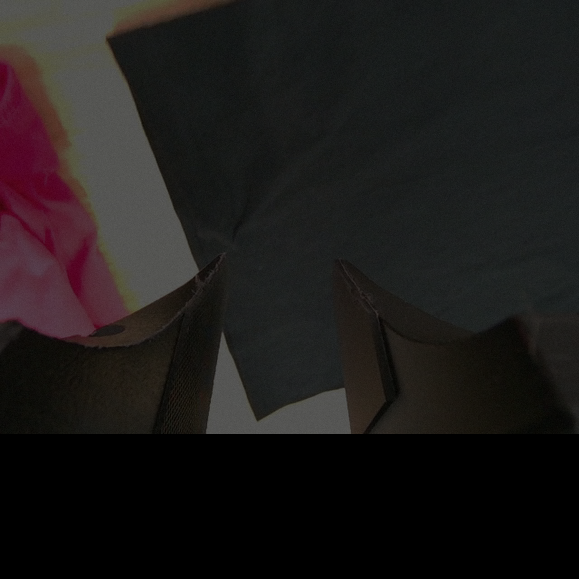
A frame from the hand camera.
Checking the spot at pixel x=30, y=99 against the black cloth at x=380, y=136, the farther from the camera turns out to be the black cloth at x=380, y=136.
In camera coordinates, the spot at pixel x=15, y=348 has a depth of 4 centimetres.
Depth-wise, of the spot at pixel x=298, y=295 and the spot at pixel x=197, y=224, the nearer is the spot at pixel x=197, y=224.
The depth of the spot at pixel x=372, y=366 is 8 centimetres.
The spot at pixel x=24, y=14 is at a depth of 15 centimetres.
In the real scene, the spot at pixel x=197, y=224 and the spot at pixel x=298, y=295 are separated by 10 centimetres, point to point.
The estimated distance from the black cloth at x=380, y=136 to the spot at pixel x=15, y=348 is 21 centimetres.
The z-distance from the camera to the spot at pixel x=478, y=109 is 22 centimetres.
